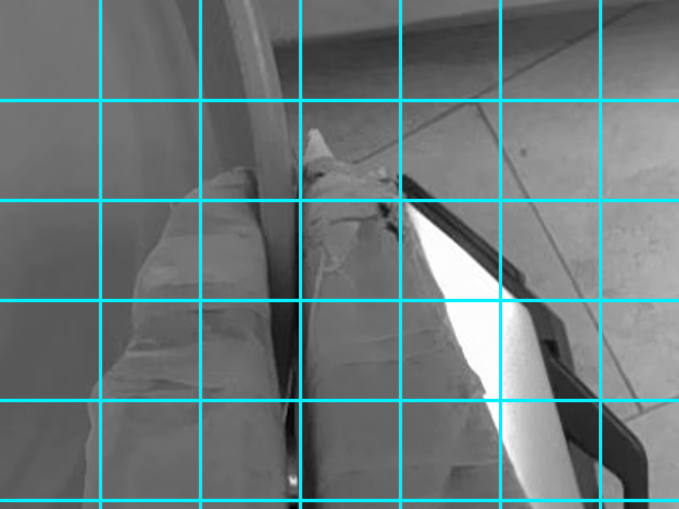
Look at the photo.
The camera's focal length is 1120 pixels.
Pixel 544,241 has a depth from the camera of 1077 millimeters.
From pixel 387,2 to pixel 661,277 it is 419 millimeters.
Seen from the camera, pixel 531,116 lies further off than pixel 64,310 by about 917 millimeters.
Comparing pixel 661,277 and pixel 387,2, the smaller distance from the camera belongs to pixel 387,2.
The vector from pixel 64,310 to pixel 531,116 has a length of 952 millimeters.
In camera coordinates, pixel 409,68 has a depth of 1105 millimeters.
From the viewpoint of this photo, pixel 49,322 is 164 millimeters away.
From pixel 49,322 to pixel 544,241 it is 942 millimeters.
